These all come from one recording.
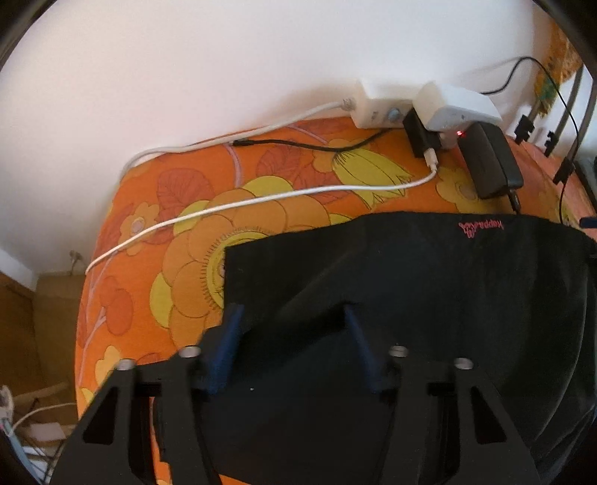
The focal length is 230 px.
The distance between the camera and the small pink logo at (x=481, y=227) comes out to 13.5 centimetres.
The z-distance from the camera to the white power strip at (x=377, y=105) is 15.9 centimetres.
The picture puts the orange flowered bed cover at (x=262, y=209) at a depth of 17.8 centimetres.
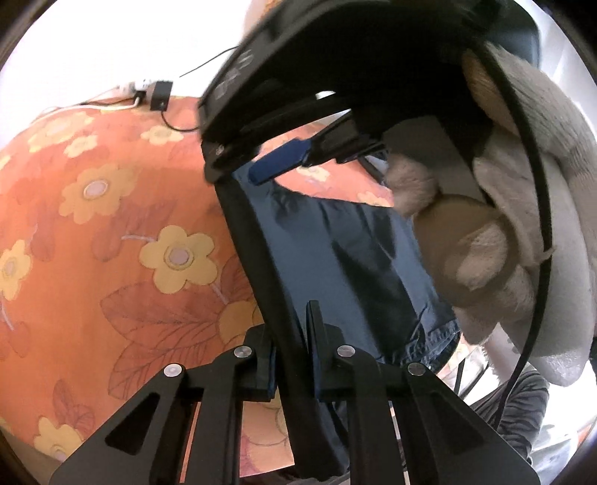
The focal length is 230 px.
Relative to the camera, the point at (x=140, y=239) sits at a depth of 16.6 centimetres.
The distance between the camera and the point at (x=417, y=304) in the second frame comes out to 21.5 centimetres.
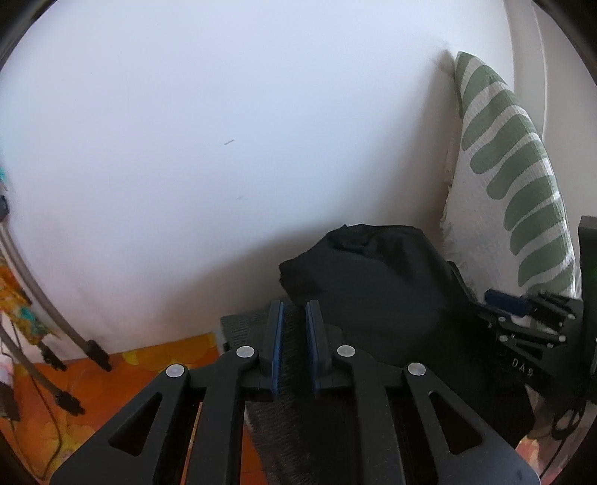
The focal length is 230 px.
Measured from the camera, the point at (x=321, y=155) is 23.0 centimetres away.
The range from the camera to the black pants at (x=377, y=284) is 16.2 centimetres.
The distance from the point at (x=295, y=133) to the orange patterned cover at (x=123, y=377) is 34.9 centimetres.
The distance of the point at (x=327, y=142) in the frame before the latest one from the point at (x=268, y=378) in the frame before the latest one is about 13.2 centimetres.
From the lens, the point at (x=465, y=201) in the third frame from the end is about 15.6 centimetres away.
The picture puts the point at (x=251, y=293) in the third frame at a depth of 28.9 centimetres.
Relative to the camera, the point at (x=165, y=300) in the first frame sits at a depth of 15.6 centimetres.
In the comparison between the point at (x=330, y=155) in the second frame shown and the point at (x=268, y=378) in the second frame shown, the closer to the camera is the point at (x=268, y=378) in the second frame shown.
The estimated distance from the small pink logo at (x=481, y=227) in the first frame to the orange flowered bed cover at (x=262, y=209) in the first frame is 17.9 centimetres.
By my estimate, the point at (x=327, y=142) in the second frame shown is 13.4 centimetres from the camera.
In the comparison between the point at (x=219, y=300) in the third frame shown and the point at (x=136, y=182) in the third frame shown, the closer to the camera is the point at (x=136, y=182) in the third frame shown.
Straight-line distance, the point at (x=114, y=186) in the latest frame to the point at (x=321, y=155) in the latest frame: 21.0 centimetres.
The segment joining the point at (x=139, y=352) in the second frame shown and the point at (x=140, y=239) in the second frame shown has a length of 9.7 centimetres.
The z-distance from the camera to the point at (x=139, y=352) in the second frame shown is 11.5 centimetres.
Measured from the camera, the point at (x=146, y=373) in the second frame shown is 10.8 centimetres away.
